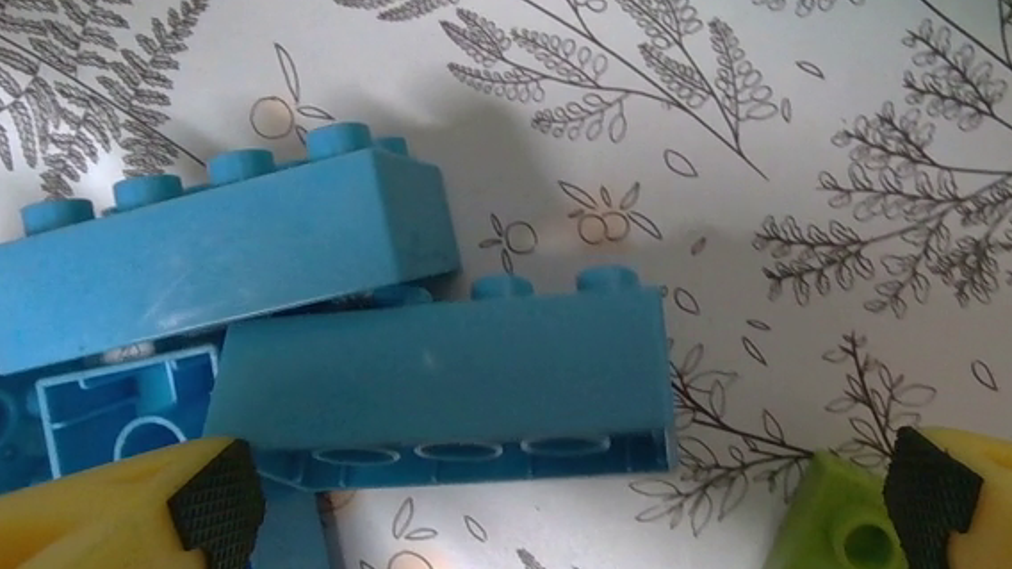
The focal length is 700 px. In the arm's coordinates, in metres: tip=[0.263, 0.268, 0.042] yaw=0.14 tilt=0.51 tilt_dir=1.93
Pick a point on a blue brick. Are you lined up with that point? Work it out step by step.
Blue brick: pixel (444, 371)
Where the gripper would land: (573, 466)
Gap right in the picture: about -0.016 m
Gap up in the picture: about 0.013 m
Picture right, in the arm's axes = (cos(yaw), sin(yaw)) = (cos(0.14), sin(0.14)) = (0.990, 0.140)
Picture up, in the arm's axes = (-sin(yaw), cos(yaw)) = (-0.140, 0.990)
Move = gap right * picture right + gap up * picture up = -0.016 * (0.990, 0.140) + 0.013 * (-0.140, 0.990) = (-0.018, 0.011) m
Target = tip + move = (0.263, 0.268) + (-0.018, 0.011) = (0.245, 0.279) m
Length of the move = sqrt((-0.018)^2 + 0.011^2) = 0.021 m
Lined up (within 0.02 m)? 0.021 >= 0.02, so no
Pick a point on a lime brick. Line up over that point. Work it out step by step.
Lime brick: pixel (836, 568)
Where the gripper would land: (573, 466)
Gap right in the picture: about 0.039 m
Gap up in the picture: about -0.021 m
Picture right, in the arm's axes = (cos(yaw), sin(yaw)) = (cos(0.14), sin(0.14)) = (0.990, 0.140)
Picture up, in the arm's axes = (-sin(yaw), cos(yaw)) = (-0.140, 0.990)
Move = gap right * picture right + gap up * picture up = 0.039 * (0.990, 0.140) + (-0.021) * (-0.140, 0.990) = (0.042, -0.015) m
Target = tip + move = (0.263, 0.268) + (0.042, -0.015) = (0.305, 0.253) m
Length of the move = sqrt(0.042^2 + (-0.015)^2) = 0.045 m
Already lined up (within 0.02 m)? 0.045 >= 0.02, so no
